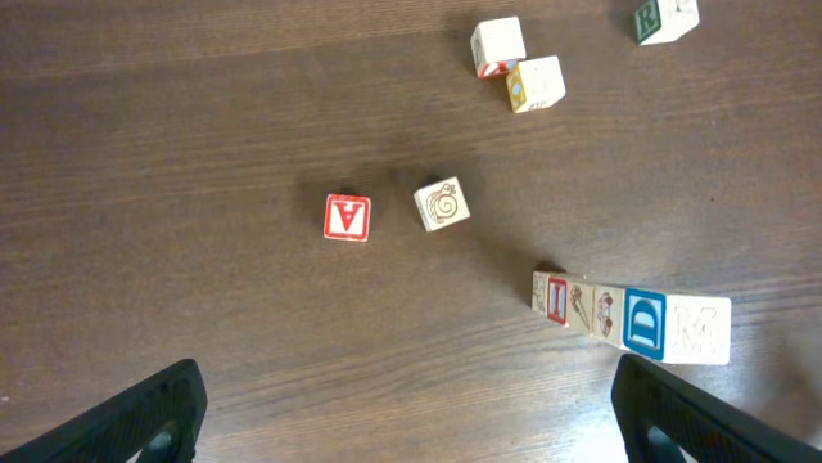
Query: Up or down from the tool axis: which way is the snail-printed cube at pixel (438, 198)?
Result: down
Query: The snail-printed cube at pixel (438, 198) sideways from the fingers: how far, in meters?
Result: 0.019 metres right
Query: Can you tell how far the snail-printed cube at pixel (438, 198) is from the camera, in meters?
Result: 0.295 metres
